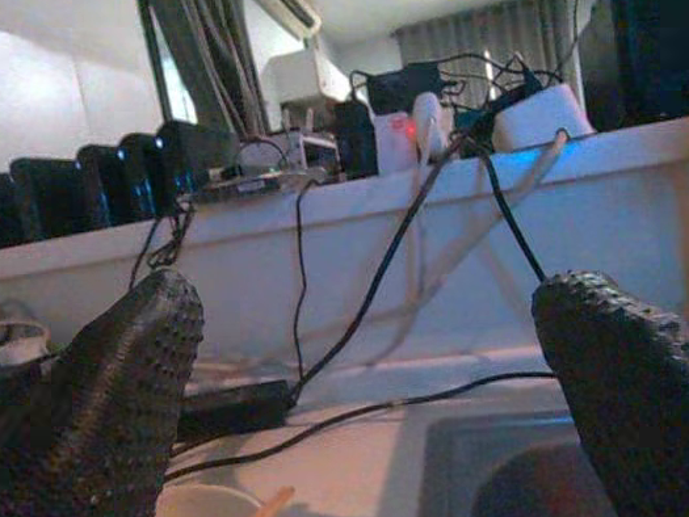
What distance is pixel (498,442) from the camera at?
45.4 centimeters
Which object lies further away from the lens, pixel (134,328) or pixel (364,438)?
pixel (364,438)
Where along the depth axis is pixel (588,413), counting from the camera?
8.5 centimeters
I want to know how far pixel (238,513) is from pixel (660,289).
41.2 centimeters
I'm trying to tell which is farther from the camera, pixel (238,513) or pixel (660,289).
pixel (660,289)
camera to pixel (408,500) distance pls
39.7 centimeters
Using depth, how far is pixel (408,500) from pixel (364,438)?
10.5 centimeters
